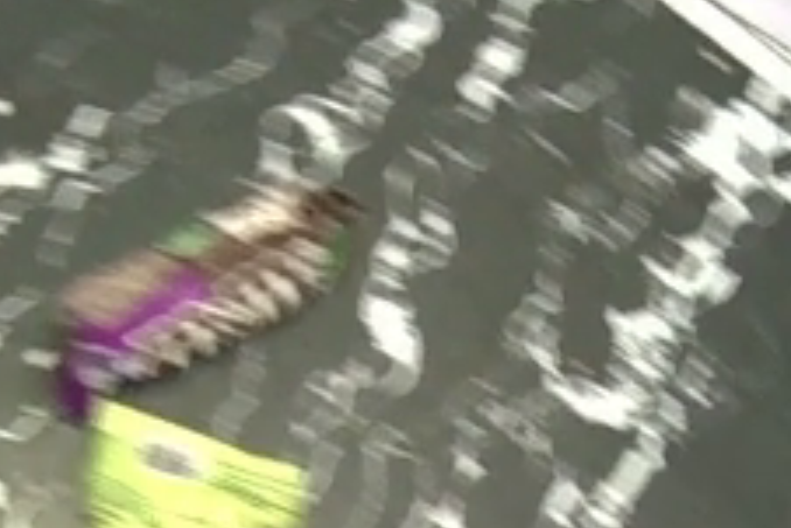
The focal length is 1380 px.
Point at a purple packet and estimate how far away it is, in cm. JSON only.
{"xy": [246, 267], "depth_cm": 44.2}
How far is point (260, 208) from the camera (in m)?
0.455
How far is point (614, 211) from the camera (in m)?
0.512
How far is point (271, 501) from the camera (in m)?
0.459
